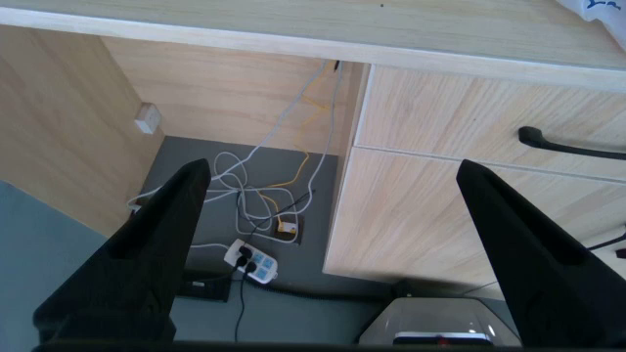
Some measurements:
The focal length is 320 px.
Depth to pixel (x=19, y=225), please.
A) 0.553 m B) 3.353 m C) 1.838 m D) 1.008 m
D) 1.008 m
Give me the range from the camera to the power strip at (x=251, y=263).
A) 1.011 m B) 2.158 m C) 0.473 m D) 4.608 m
A) 1.011 m
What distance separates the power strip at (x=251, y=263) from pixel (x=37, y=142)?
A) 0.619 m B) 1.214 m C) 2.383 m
A) 0.619 m
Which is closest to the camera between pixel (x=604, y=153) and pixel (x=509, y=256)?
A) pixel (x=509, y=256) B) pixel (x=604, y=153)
A) pixel (x=509, y=256)
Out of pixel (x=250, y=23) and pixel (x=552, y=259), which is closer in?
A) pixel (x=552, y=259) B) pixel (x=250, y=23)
A) pixel (x=552, y=259)
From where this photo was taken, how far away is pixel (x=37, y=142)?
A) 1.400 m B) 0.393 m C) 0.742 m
C) 0.742 m
